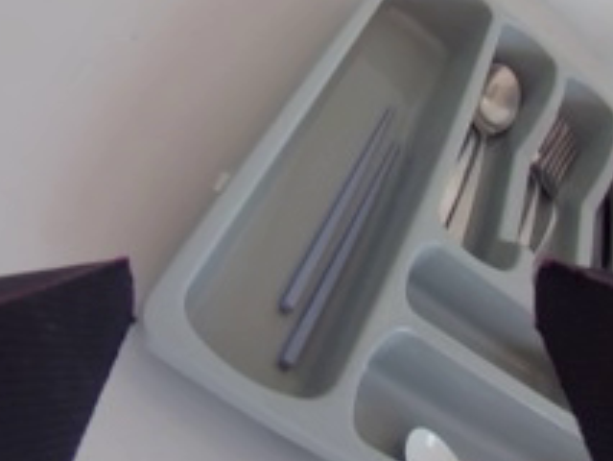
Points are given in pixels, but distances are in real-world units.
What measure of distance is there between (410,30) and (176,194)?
10.10 inches

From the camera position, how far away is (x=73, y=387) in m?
0.086

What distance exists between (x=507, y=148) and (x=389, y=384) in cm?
21.3

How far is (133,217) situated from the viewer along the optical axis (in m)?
0.297

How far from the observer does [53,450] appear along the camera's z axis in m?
0.080

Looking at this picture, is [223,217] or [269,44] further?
[269,44]

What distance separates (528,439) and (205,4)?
1.038 ft

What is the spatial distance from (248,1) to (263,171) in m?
0.174

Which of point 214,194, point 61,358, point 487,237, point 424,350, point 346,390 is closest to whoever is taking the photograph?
point 61,358

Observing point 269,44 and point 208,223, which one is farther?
point 269,44

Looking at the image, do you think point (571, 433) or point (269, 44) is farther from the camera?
point (269, 44)

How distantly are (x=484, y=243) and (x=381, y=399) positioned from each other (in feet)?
0.410

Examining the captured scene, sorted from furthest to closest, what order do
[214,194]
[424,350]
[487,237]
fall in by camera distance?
[487,237] > [214,194] > [424,350]

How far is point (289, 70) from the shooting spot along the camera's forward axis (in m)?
0.397

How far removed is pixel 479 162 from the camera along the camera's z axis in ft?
1.394

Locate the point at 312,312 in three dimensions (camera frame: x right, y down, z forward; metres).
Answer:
(0.003, 0.039, 0.311)

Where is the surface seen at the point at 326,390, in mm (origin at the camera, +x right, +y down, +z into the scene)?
(8, 66, 265)

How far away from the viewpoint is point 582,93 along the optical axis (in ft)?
1.534

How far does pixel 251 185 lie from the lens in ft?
0.932

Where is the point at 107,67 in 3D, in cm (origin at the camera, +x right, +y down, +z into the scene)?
(-10.7, -8.4, 33.0)

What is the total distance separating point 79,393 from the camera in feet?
0.289

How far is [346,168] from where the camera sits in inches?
14.89

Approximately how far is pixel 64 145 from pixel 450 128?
0.208 m
